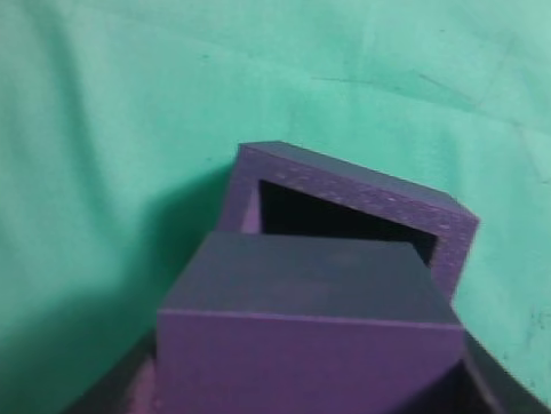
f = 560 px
When pixel [64, 244] and pixel [150, 371] are compared by camera distance, the farther is pixel [64, 244].
When the cube block at [305, 381] and pixel [414, 86] are compared by camera distance, the farther is pixel [414, 86].
When pixel [88, 12] and pixel [439, 372] are compared by camera distance, the farther is pixel [88, 12].
In camera coordinates, pixel [169, 184] has a depth of 27.6 cm.
The picture puts pixel [431, 79] at a depth of 25.1 cm.
Straight-line distance, pixel [414, 86] to the cube block at [305, 381]: 18.3 cm.
